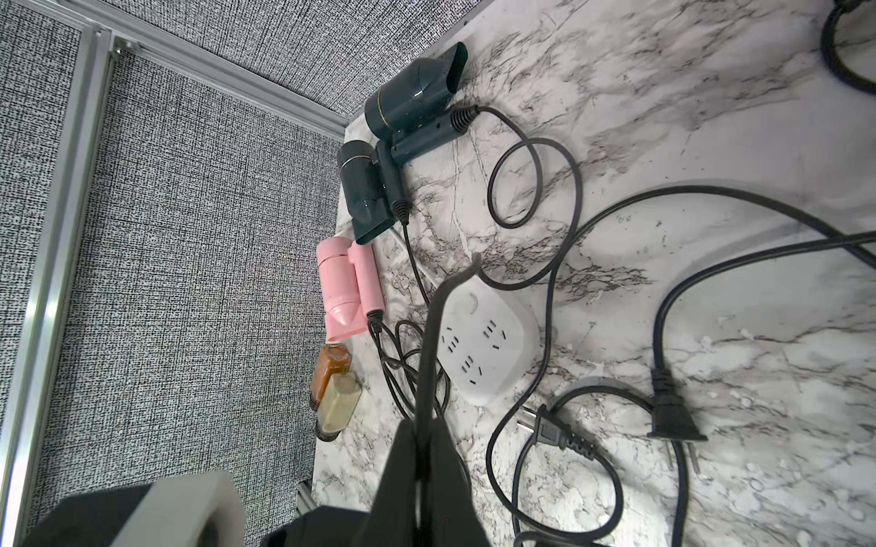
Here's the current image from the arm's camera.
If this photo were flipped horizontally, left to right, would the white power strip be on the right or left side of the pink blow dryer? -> left
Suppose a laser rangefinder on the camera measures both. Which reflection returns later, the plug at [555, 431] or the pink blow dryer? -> the pink blow dryer
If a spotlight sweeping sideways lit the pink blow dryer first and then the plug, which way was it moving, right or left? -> right
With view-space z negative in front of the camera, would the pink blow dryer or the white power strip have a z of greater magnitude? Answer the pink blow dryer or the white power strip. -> the pink blow dryer
